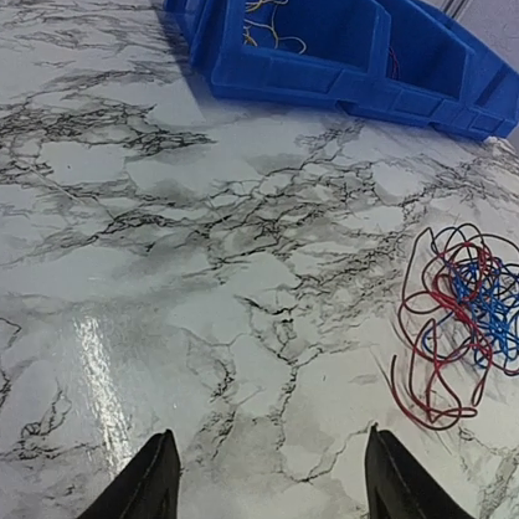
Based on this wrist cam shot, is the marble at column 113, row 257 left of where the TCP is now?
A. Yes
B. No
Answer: A
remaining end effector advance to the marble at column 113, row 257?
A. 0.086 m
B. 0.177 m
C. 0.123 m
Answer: C
